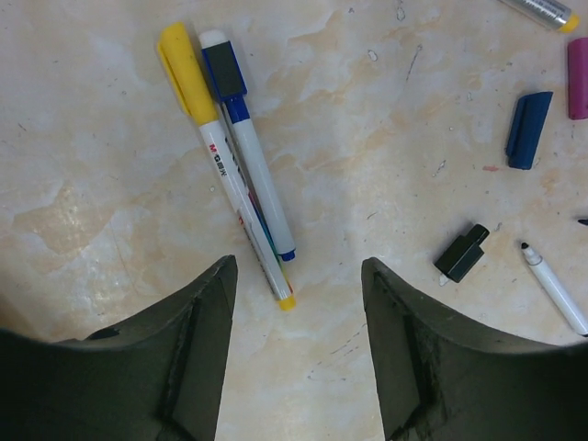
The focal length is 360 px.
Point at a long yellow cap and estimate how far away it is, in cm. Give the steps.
Pixel: (175, 46)
Opposite edges: (171, 81), (200, 70)
Size in the image = sqrt((200 - 171)^2 + (81 - 70)^2) = 31 px
Real size ≈ 1.4 cm
Depth = focal length * real size / size in the image = 360 * 1.4 / 31 = 16.3 cm
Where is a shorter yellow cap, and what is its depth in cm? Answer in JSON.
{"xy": [287, 303], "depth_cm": 18.5}
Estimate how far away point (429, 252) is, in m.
0.204
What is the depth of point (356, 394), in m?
0.214
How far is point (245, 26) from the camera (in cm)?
16.3
